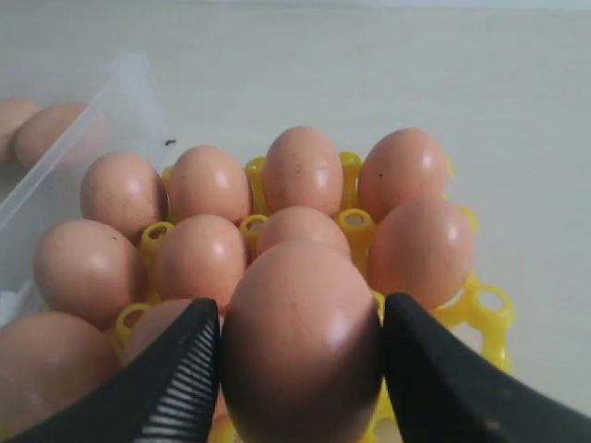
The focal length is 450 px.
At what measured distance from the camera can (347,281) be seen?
0.352ft

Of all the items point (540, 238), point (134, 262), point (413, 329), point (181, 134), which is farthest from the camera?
point (181, 134)

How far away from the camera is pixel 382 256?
0.20 metres

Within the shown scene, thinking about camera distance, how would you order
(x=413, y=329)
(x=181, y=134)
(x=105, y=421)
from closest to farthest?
(x=105, y=421) < (x=413, y=329) < (x=181, y=134)

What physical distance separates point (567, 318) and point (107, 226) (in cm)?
22.1

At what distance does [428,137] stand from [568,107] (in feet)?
0.61

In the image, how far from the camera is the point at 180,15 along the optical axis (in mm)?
490

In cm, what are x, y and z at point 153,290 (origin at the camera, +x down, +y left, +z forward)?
(3.8, 6.2, 20.2)

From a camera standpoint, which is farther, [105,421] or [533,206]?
[533,206]

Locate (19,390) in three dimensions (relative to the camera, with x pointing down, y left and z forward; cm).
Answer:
(6.3, 9.2, 15.4)

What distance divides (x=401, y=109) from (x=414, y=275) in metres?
0.20

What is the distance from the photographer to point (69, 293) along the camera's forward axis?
18.3cm

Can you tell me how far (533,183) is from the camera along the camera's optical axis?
28.9cm

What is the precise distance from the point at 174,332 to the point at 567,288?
0.22 m

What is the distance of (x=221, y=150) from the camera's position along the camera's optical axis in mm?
222

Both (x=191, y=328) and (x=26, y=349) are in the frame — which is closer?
(x=191, y=328)

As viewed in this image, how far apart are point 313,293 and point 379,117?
0.27 metres

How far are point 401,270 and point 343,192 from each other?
0.06m

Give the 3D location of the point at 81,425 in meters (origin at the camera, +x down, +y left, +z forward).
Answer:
(0.032, 0.031, 0.066)

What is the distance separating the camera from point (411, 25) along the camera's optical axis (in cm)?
44.0

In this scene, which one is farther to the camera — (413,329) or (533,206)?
(533,206)

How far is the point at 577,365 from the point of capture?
21.0 cm

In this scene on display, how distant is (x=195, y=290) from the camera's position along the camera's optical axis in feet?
0.58
